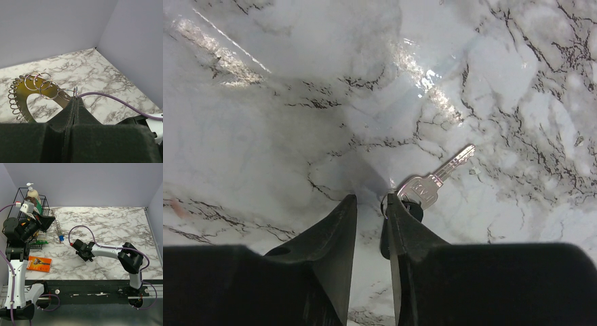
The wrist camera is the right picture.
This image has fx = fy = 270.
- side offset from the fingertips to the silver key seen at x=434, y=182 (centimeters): right 3.7
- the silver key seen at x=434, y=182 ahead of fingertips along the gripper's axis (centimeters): 1.2
